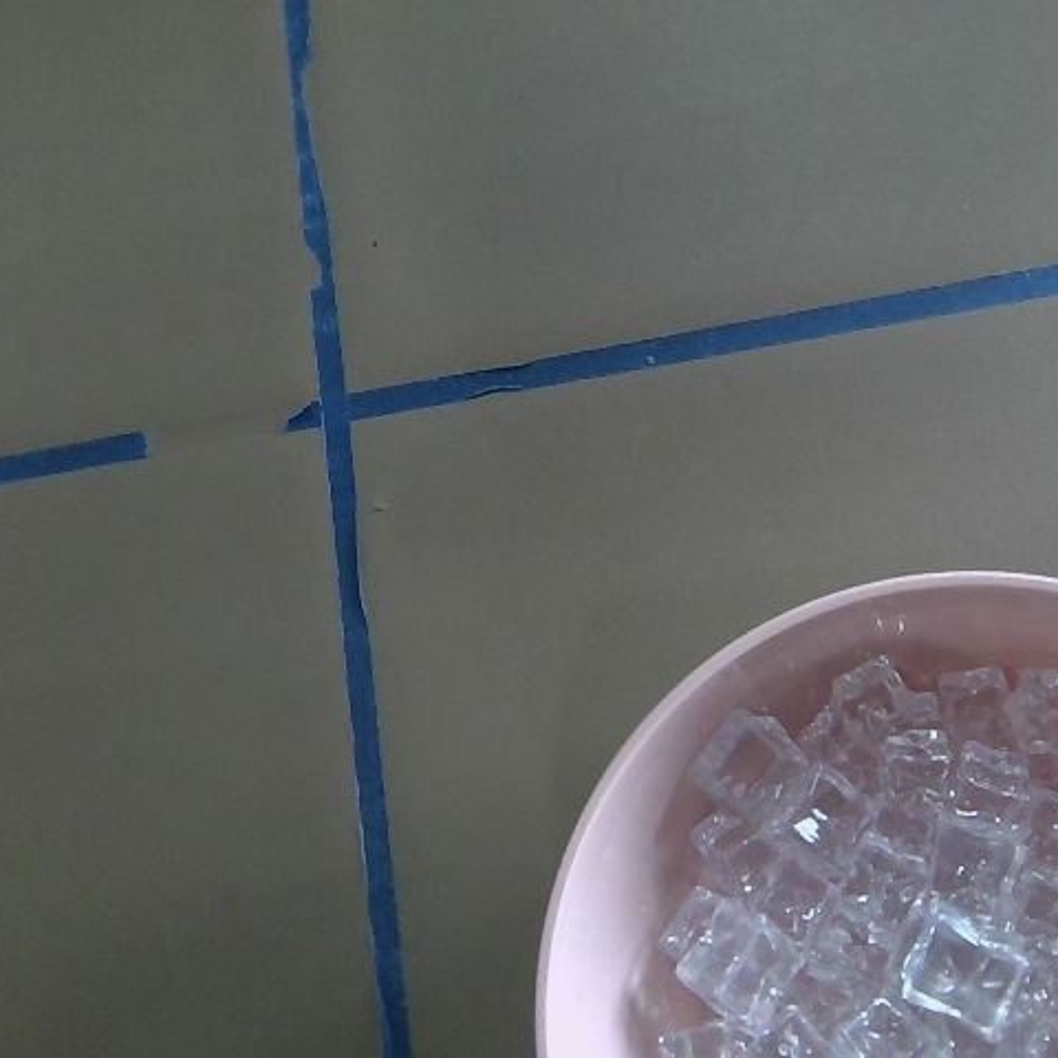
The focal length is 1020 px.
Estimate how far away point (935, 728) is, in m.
0.293
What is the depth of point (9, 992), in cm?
35.7
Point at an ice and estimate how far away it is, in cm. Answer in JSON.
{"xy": [964, 970], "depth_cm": 27.5}
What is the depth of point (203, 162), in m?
0.382
